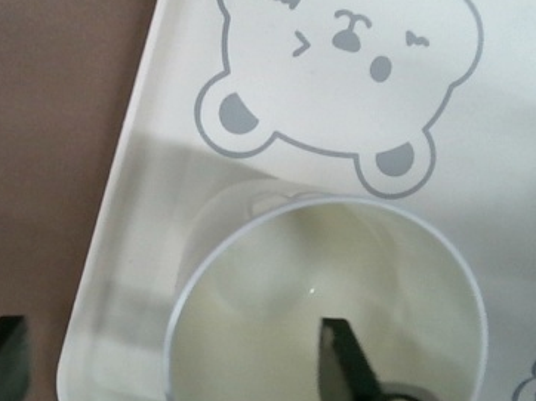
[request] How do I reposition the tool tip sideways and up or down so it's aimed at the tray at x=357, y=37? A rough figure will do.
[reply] 6 cm to the right, then 10 cm up
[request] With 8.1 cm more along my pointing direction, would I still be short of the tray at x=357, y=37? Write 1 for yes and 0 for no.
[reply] 0
